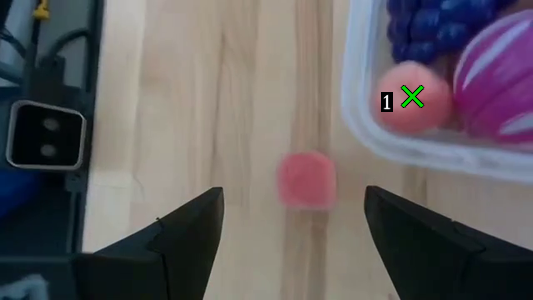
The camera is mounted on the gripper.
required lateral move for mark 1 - right
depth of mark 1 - 0.108 meters
